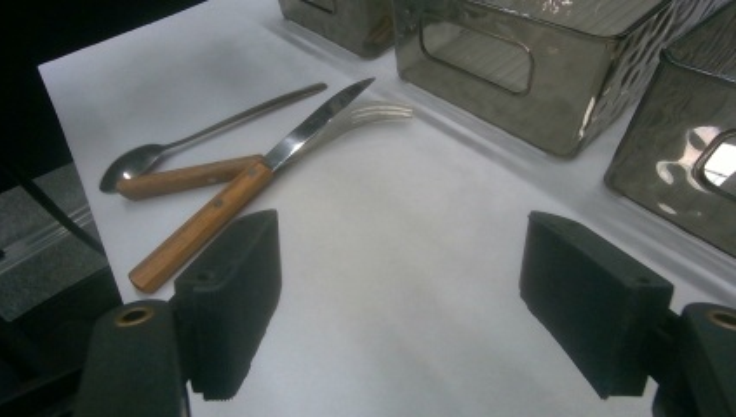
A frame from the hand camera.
Can you tell if the point at column 242, row 282 is closer to the camera than the point at column 615, row 113? Answer yes or no. yes
How far back is the point at column 625, row 115 relative to the point at column 305, row 379, as seen by the camera? In mm, please. Roughly is fine. 74 millimeters
Please give distance of the point at column 305, row 379 from the point at column 279, row 391. In mm, please. Roughly is fine. 12 millimeters
What is the true 3D distance from the point at column 242, row 282 to the point at column 141, row 212? In mm, please. Roughly is fine. 212 millimeters
how far between the point at column 615, row 113 and the point at column 625, row 115
In mm, please. Roughly is fine. 21 millimeters
What depth does the camera see the point at column 141, row 212 at? In mm, please. Roughly is fine. 246 millimeters
The point at column 340, row 185 is how far from the camera? In mm, please. Roughly is fine. 238 millimeters
The point at column 279, row 391: more than 100 millimeters from the lens or not? Answer yes or no. yes
